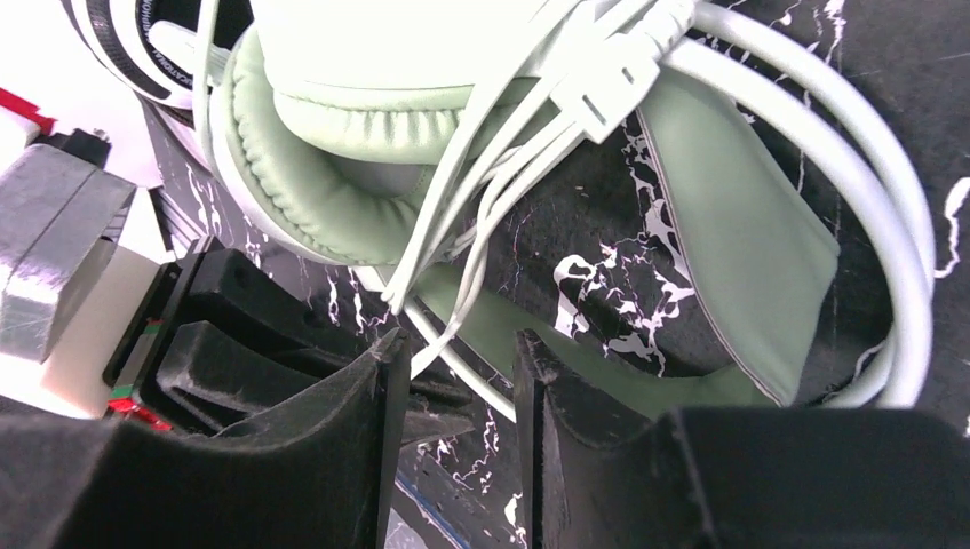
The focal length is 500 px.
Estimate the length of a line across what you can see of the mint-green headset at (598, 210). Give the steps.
Actual span ≈ 19.7 cm
Opposite edges: (244, 210), (928, 210)
Span in pixels = 928 - 244 = 684 px
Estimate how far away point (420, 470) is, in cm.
39.2
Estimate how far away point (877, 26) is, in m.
0.12
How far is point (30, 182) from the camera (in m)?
0.12
